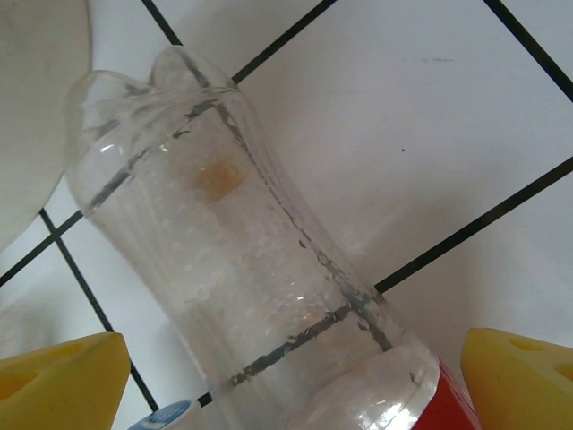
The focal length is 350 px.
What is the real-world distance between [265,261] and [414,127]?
7.5cm

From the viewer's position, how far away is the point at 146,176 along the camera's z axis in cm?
14.6

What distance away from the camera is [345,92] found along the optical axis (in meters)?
0.13

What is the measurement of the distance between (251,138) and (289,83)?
26mm

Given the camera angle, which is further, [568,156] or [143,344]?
[143,344]

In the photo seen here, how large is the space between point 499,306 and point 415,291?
2.8cm

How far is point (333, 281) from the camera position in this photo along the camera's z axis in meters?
0.14

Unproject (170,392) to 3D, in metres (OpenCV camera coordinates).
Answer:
(-0.050, 0.075, 0.151)

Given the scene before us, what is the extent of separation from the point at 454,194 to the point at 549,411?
7.6 cm

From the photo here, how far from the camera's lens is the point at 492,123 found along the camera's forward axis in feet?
0.40

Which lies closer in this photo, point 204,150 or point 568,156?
point 568,156

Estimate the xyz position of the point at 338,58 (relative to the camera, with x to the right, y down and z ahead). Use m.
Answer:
(0.020, -0.061, 0.134)

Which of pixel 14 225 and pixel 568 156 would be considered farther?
pixel 14 225

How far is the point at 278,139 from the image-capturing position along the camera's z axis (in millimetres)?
140

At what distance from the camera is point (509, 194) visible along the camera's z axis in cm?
12.1

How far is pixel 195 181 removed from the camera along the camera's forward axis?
14.5cm

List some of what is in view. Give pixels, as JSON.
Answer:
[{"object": "clear bottle", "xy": [242, 287]}]

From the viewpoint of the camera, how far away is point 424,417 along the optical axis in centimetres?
11.5
